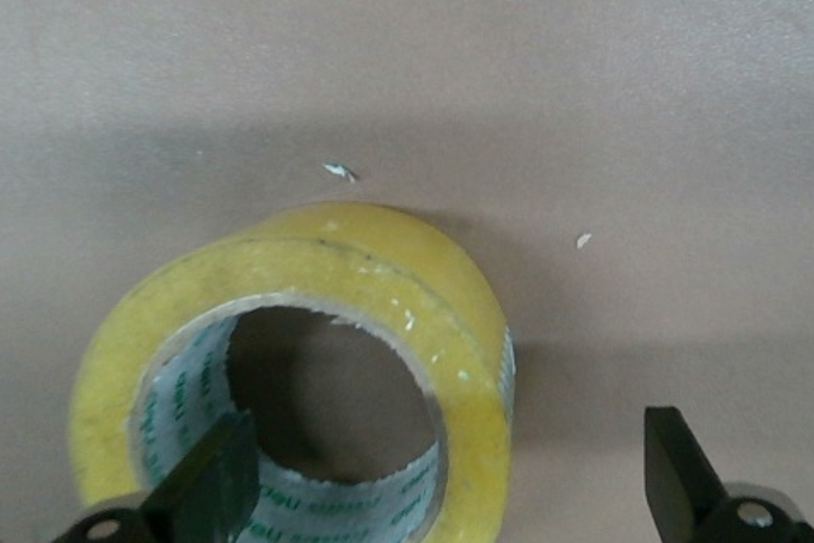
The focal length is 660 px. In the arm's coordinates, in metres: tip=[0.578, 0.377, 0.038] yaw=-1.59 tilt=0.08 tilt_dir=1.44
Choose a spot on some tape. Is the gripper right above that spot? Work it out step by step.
Tape: pixel (363, 264)
Where the gripper would land: (451, 421)
Offset right in the image ≈ -0.015 m
Offset up in the image ≈ 0.045 m
Image right, in the arm's axes = (cos(yaw), sin(yaw)) = (cos(-1.59), sin(-1.59)) = (-0.019, -1.000)
Image up, in the arm's axes = (-sin(yaw), cos(yaw)) = (1.000, -0.019)
Move = offset right × image right + offset up × image up = -0.015 × (-0.019, -1.000) + 0.045 × (1.000, -0.019) = (0.045, 0.014) m
Target = tip + move = (0.578, 0.377) + (0.045, 0.014) = (0.623, 0.391) m
Length of the move = √(0.045² + 0.014²) = 0.047 m
Lined up (within 0.02 m)? 0.047 ≥ 0.02, so no
